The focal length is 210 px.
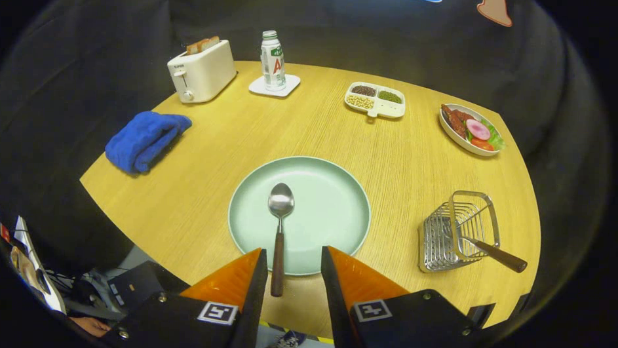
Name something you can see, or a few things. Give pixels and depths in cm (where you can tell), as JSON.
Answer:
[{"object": "round wooden tabletop", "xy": [232, 145], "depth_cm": 41.3}, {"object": "white coaster", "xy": [289, 86], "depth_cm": 56.4}, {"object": "plate", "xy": [333, 210], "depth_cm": 30.9}, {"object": "fork", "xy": [497, 253]}]

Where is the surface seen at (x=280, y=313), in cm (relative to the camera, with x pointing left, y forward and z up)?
(3.0, 20.9, -19.7)

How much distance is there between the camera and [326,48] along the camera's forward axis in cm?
63.3

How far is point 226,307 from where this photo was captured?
0.07 meters

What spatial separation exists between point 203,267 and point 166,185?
0.20 m

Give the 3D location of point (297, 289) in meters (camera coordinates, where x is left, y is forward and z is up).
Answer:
(0.011, 0.234, -0.166)

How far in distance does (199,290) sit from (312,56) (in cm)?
82.0

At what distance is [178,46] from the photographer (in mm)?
787

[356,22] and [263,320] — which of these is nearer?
[263,320]

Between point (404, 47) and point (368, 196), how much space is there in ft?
1.89

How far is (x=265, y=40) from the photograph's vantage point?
0.44 meters

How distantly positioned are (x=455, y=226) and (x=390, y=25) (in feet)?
2.16

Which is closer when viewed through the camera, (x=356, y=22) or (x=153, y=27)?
(x=356, y=22)

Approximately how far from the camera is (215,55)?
1.567 feet

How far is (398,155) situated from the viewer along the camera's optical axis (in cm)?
39.5

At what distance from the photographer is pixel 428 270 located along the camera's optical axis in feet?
0.74

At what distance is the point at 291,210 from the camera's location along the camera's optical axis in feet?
0.99
